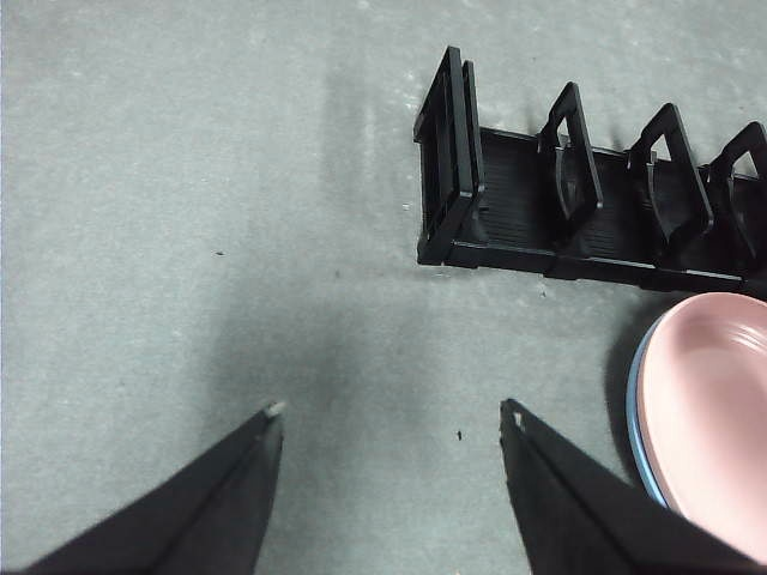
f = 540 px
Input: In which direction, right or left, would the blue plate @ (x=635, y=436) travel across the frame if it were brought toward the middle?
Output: left
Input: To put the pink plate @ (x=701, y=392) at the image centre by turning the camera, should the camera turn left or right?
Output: right
